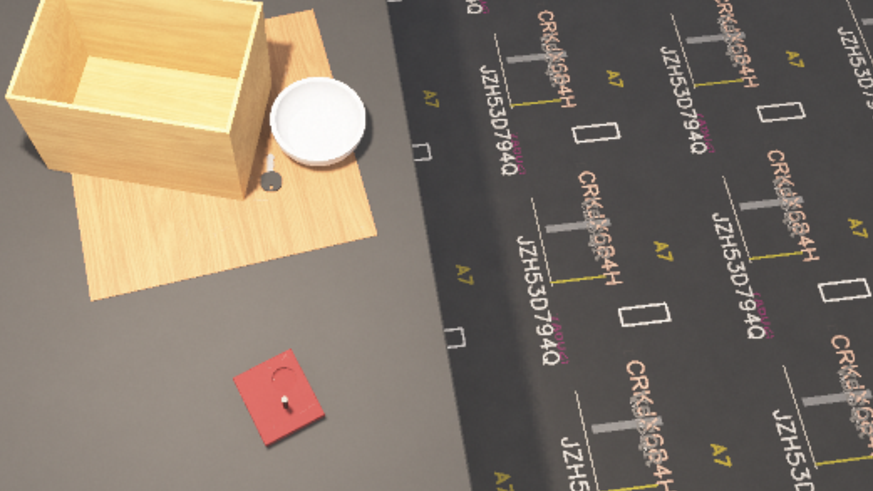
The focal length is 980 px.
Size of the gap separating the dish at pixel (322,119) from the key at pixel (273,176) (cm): 1.3
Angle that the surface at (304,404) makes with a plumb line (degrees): 90
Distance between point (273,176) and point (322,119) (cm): 8.2
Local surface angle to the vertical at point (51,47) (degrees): 0
